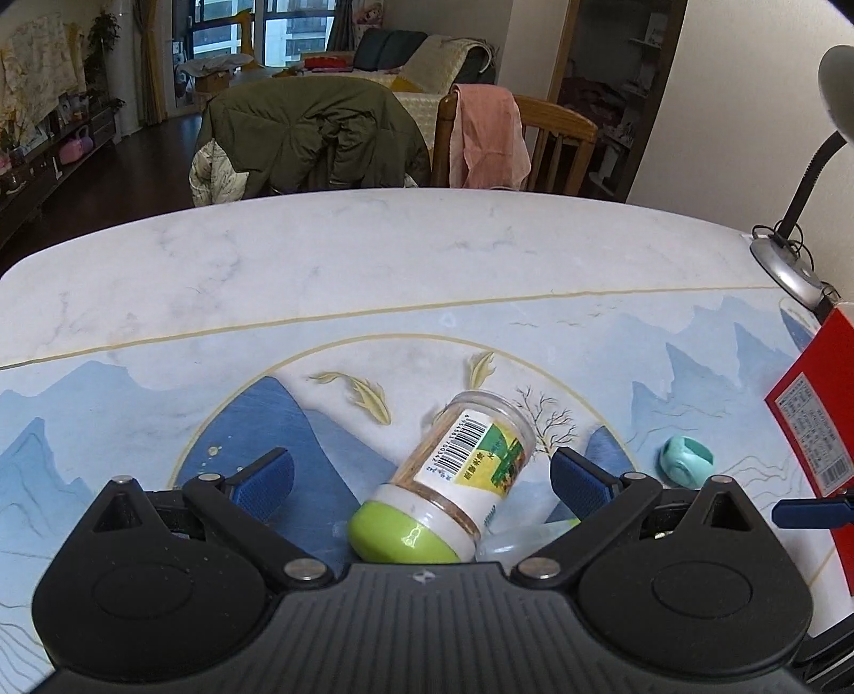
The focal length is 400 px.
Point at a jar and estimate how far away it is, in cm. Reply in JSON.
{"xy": [431, 514], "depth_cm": 12.6}
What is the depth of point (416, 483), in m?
0.13
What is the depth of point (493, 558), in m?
0.14
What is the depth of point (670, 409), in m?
0.23
